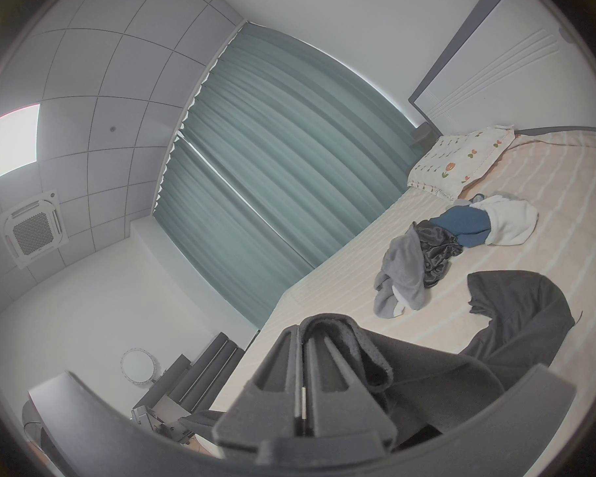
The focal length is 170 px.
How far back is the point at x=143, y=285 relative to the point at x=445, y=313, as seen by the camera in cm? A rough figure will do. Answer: I'd say 177 centimeters.
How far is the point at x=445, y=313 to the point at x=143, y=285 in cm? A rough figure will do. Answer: About 334 centimeters, straight-line.
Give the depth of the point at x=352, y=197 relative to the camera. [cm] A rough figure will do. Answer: Close to 151 centimeters.
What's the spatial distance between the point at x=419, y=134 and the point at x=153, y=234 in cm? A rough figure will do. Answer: 376 centimeters
